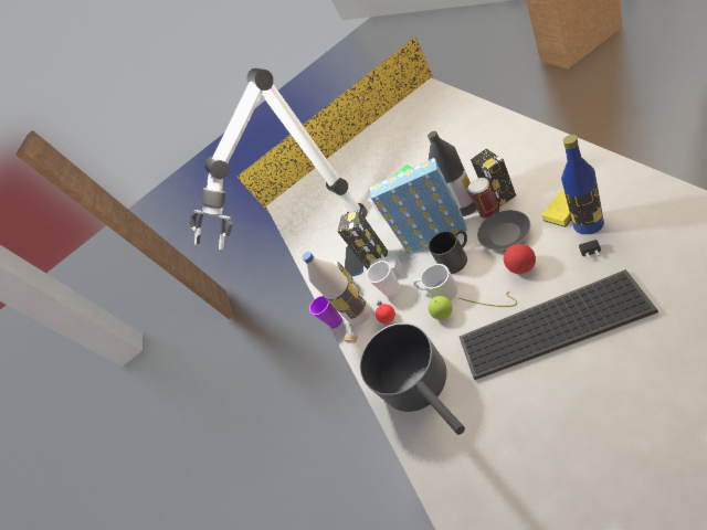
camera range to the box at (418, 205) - 134 cm
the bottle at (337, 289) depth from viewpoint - 129 cm
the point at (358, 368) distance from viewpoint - 131 cm
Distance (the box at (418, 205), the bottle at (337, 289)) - 35 cm
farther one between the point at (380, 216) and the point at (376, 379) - The point at (380, 216)
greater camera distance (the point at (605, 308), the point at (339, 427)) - The point at (339, 427)
